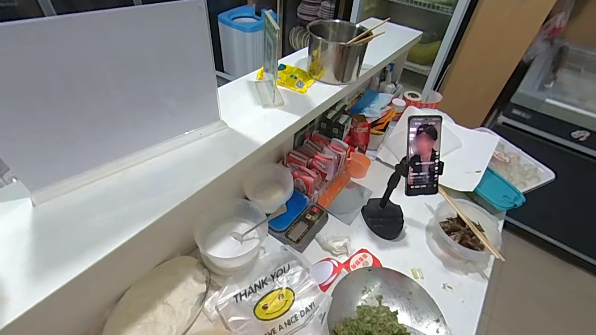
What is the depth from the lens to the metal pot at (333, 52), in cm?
70.3
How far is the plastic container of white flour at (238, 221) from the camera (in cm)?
61.0
